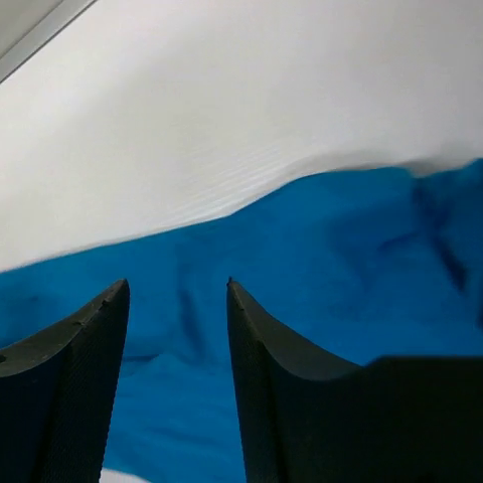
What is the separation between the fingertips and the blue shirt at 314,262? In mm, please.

115 millimetres

